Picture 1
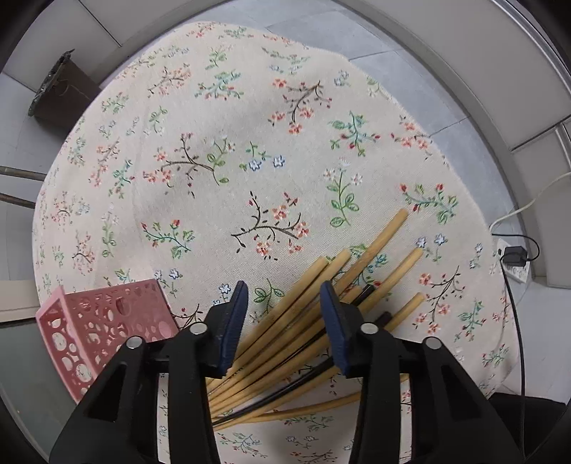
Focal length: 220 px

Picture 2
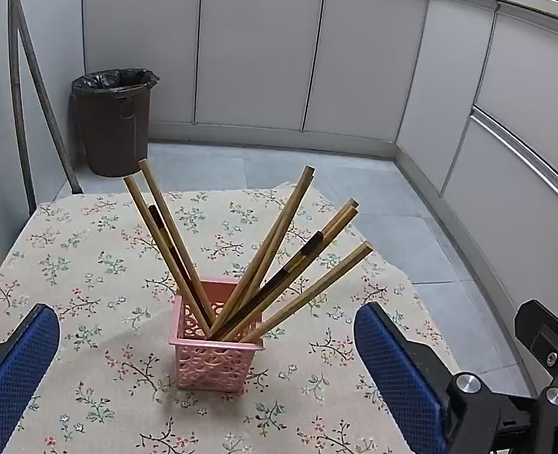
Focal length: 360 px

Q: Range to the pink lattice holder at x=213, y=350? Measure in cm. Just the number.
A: 29.3
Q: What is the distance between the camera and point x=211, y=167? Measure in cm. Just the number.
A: 120.9
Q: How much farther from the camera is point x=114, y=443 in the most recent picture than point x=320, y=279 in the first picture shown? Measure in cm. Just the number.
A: 12.5
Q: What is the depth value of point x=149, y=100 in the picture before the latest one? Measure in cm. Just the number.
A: 17.2
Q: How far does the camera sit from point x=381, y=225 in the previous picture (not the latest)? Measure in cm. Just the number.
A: 15.2
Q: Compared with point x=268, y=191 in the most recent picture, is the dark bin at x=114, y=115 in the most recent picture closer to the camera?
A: no
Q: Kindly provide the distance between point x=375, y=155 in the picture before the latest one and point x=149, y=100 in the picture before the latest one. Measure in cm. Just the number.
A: 23.3
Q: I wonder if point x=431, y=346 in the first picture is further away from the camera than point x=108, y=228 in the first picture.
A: no
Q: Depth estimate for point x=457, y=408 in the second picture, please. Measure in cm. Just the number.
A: 7.0
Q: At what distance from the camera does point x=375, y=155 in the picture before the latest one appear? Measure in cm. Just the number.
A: 15.6
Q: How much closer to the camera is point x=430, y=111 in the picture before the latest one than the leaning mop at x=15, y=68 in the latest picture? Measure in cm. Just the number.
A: 6.6
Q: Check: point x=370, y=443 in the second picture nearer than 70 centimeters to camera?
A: yes
